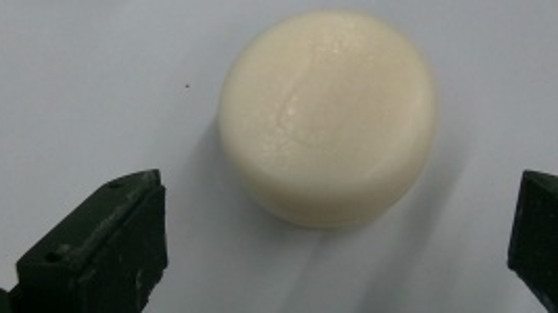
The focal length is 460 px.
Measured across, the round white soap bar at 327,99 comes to 60mm.
